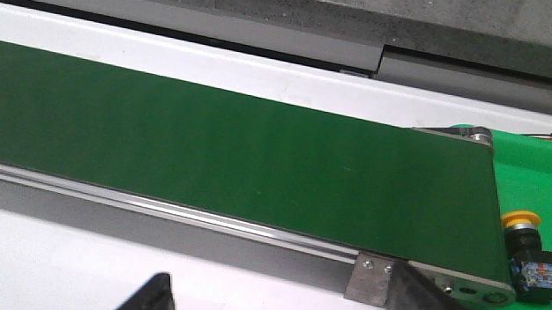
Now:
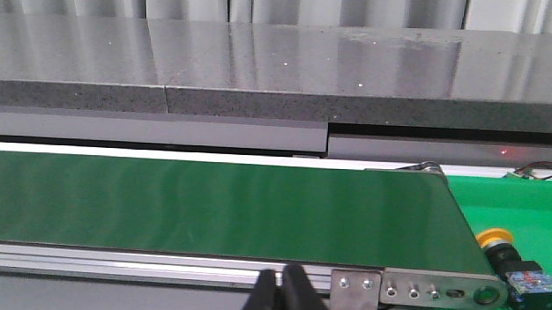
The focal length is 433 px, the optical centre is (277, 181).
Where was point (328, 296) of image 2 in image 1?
[352, 269]
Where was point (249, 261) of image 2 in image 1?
[285, 231]
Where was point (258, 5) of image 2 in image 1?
out of view
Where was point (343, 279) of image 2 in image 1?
[368, 262]
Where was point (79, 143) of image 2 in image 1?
[122, 23]
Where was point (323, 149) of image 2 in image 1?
[374, 68]
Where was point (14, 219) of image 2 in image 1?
[72, 151]
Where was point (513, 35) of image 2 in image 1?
out of view
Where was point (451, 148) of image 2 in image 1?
[510, 88]
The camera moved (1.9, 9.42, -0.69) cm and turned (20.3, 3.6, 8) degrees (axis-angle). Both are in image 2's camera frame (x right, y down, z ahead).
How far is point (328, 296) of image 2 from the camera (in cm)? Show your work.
In image 1: (352, 269)
Lens distortion: small
With the camera's turn undone = (352, 269) rotated by (-20.3, -3.6, -8) degrees = (358, 435)
Disparity in y = 435 - 296 = 139 px
Pixels from centre = 435 - 181 = 254 px
Depth = (focal length · move down - pixels from centre · move ahead) / disparity = (433 · 9.42 - 254 · (-0.69)) / 139 = (4078.86 - (-175.26)) / 139 = 4254.12 / 139 = 30.6 cm
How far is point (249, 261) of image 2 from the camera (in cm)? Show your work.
In image 1: (285, 231)
Lens distortion: small
With the camera's turn undone = (285, 231) rotated by (-20.3, -3.6, -8) degrees = (276, 400)
Disparity in y = 400 - 261 = 139 px
Pixels from centre = 400 - 181 = 219 px
Depth = (focal length · move down - pixels from centre · move ahead) / disparity = (433 · 9.42 - 219 · (-0.69)) / 139 = (4078.86 - (-151.11)) / 139 = 4229.97 / 139 = 30.4 cm
